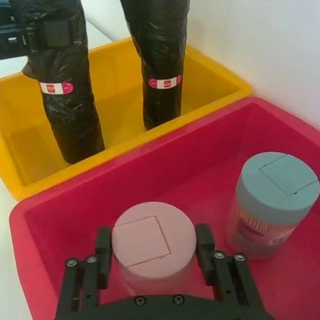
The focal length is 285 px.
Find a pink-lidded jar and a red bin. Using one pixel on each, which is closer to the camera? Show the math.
Pink-lidded jar: at (151, 254), depth ≈ 15.9 cm
Red bin: at (206, 155), depth ≈ 26.9 cm
Comparison: 15.9 < 26.9
Closer: pink-lidded jar
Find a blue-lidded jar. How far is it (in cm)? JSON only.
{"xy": [274, 202], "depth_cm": 17.0}
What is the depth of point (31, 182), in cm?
29.7
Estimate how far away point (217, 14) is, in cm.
27.8
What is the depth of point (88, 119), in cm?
27.2
